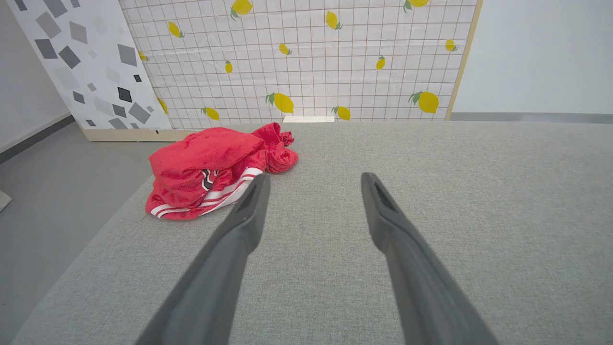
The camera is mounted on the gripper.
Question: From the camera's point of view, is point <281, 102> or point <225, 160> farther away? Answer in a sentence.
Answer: Of point <225, 160> and point <281, 102>, the more distant from the viewpoint is point <281, 102>.

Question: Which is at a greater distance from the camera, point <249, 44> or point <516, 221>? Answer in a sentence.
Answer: Given point <249, 44> and point <516, 221>, the farther one from the lens is point <249, 44>.

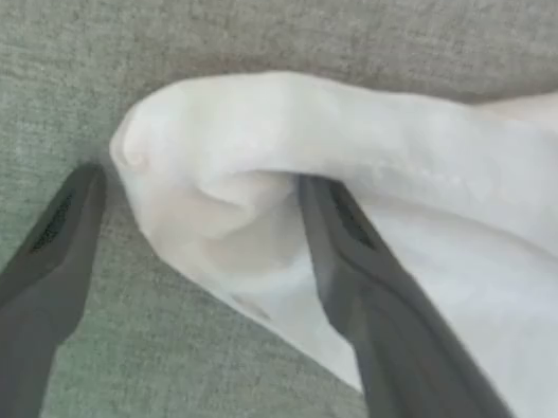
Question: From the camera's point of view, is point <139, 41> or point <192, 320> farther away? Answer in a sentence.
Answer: Of point <192, 320> and point <139, 41>, the more distant from the viewpoint is point <192, 320>.

